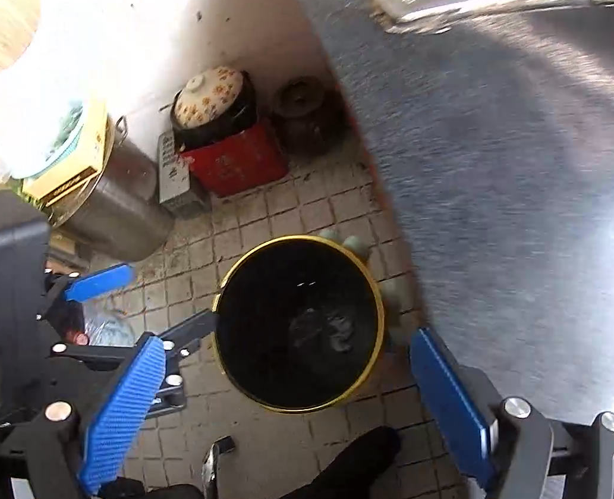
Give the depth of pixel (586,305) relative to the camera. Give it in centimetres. 14.6
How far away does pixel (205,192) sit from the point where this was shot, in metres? 1.162
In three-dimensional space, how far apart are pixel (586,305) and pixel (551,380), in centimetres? 4.3
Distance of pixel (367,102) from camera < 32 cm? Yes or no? yes
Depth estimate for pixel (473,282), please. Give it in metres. 0.168
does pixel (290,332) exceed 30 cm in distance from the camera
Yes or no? yes
